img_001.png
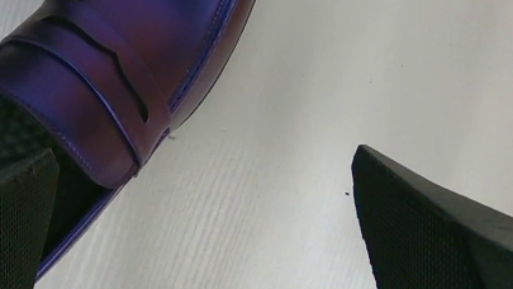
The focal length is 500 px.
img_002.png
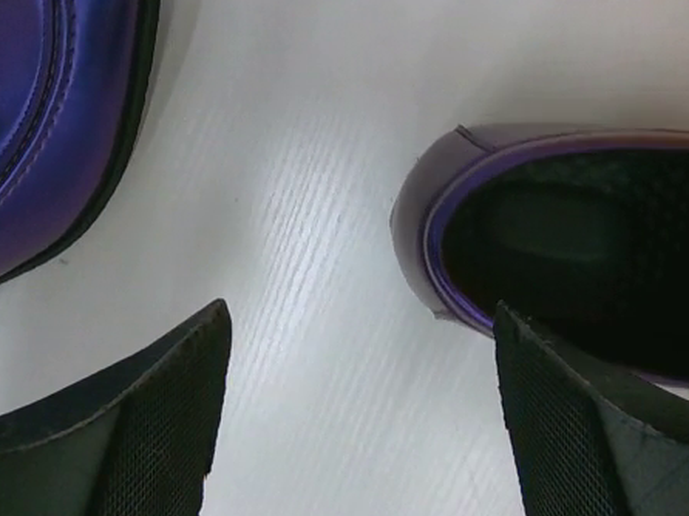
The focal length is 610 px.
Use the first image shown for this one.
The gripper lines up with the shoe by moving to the left.
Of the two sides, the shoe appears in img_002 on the left.
